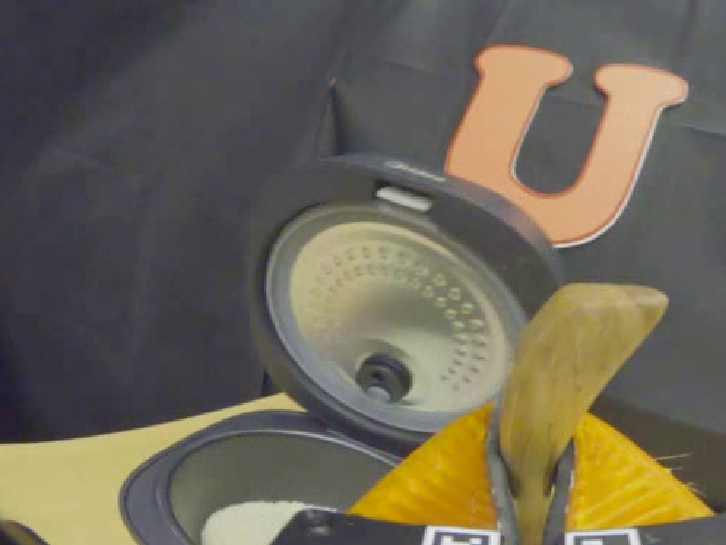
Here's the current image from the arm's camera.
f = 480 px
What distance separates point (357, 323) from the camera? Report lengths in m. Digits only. 0.323
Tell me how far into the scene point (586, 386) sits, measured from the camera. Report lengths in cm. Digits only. 10.2
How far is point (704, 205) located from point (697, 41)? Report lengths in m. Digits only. 0.264
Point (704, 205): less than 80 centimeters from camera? yep
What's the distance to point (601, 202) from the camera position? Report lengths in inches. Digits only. 21.2
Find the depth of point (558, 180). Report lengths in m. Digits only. 0.585
